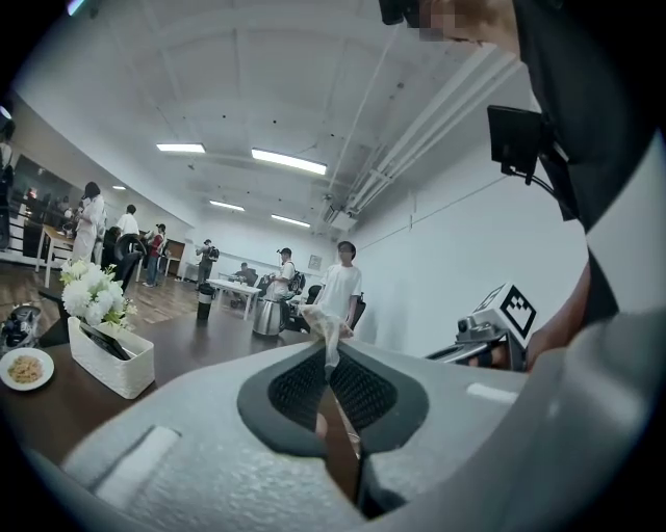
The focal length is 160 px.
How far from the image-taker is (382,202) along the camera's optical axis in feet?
10.042

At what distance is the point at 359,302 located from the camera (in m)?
2.052

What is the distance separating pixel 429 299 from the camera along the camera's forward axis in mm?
1419

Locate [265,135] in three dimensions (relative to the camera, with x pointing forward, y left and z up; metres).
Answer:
(2.434, 1.260, 2.510)

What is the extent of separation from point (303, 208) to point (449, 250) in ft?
14.535

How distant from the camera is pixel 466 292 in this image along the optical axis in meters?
1.043

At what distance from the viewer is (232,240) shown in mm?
5060

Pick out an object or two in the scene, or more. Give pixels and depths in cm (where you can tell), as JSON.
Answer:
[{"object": "kettle", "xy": [272, 315], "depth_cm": 83.2}, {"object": "tea bag", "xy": [324, 327]}]

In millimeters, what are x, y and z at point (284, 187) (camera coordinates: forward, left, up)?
(3917, 1240, 2067)

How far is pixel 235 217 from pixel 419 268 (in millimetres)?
5960

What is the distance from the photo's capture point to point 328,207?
400.9 centimetres

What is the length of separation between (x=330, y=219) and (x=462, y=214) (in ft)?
10.586

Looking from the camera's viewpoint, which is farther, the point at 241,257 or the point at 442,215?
the point at 241,257

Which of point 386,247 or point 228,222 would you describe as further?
point 228,222

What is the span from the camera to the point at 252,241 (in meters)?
5.245

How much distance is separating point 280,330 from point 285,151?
134.91 inches

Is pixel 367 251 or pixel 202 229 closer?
pixel 367 251

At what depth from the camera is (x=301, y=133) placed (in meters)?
2.352
